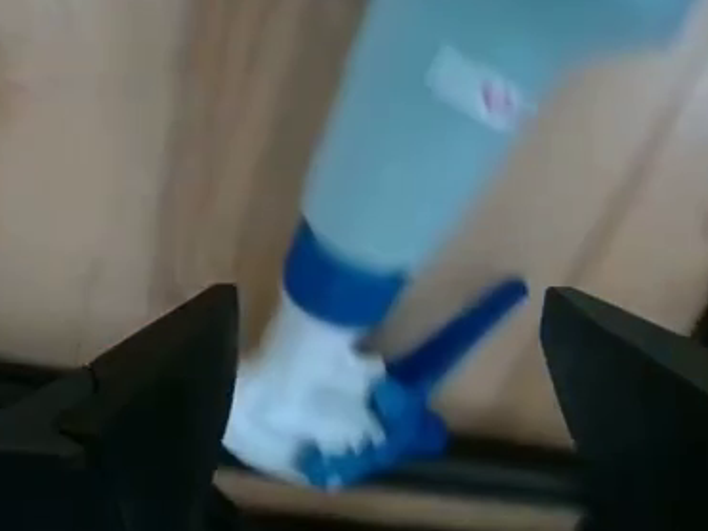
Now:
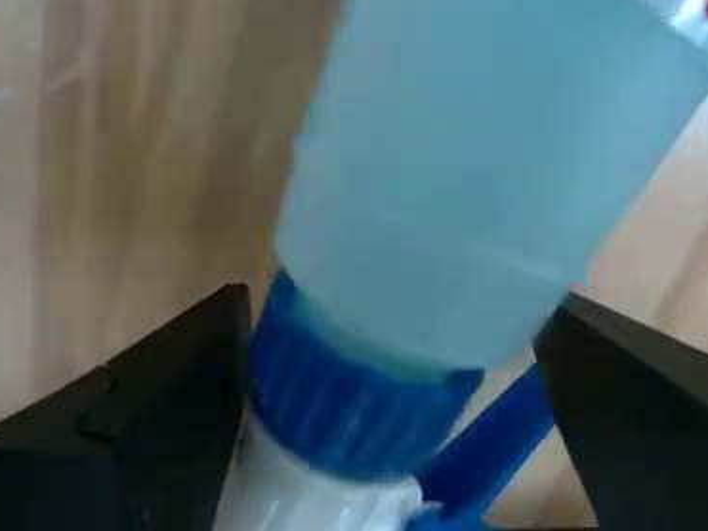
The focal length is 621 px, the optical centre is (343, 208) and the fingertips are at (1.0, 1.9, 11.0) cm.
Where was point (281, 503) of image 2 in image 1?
[290, 348]
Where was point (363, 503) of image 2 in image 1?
[336, 342]
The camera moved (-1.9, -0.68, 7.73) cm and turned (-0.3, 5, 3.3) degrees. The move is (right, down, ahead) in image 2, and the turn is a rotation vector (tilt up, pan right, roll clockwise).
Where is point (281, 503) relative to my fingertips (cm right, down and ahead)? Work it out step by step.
Match in image 1: (290, 348)
Lens distortion: small
With the camera's turn undone = (290, 348) rotated by (0.3, -5, -3.3) degrees = (243, 350)
Parallax in y = 350 - 503 = -153 px
Pixels from centre = 350 - 208 = 142 px
Depth = (focal length * move down - pixels from centre * move ahead) / parallax = (621 * (-0.68) - 142 * 7.73) / (-153) = (-422.28 - 1097.66) / (-153) = -1519.94 / (-153) = 9.9 cm
Right of the camera = (x - centre x) * depth / focal length = (281 - 343) * 9.9 / 621 = -1.0 cm
Down from the camera = (y - centre y) * depth / focal length = (503 - 208) * 9.9 / 621 = 4.7 cm
From the fingertips = (right, down, depth) - fingertips = (-1.0, 4.7, 9.9) - (1.0, 1.9, 11.0) = (-2.0, 2.8, -1.1) cm
Between the fingers? no
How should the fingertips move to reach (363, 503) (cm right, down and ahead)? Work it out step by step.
Match in image 1: (336, 342)
Lens distortion: small
With the camera's turn undone = (336, 342) rotated by (0.3, -5, -3.3) degrees = (289, 341)
Parallax in y = 341 - 503 = -162 px
Pixels from centre = 341 - 208 = 133 px
Depth = (focal length * move down - pixels from centre * move ahead) / parallax = (621 * (-0.68) - 133 * 7.73) / (-162) = (-422.28 - 1028.09) / (-162) = -1450.37 / (-162) = 9.0 cm
Right of the camera = (x - centre x) * depth / focal length = (363 - 343) * 9.0 / 621 = 0.3 cm
Down from the camera = (y - centre y) * depth / focal length = (503 - 208) * 9.0 / 621 = 4.3 cm
From the fingertips = (right, down, depth) - fingertips = (0.3, 4.3, 9.0) - (1.0, 1.9, 11.0) = (-0.7, 2.4, -2.0) cm
Between the fingers? maybe
